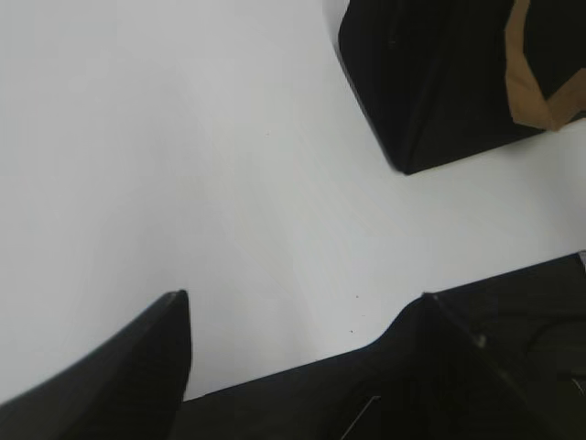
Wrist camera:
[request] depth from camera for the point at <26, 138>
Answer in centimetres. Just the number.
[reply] 37.7
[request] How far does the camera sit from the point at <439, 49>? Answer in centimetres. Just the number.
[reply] 25.8
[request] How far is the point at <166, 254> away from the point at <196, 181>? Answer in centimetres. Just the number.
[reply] 6.3
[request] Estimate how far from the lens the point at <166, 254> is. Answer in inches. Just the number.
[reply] 13.6
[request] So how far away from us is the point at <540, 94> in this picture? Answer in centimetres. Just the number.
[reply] 30.9
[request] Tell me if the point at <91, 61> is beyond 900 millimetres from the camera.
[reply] no
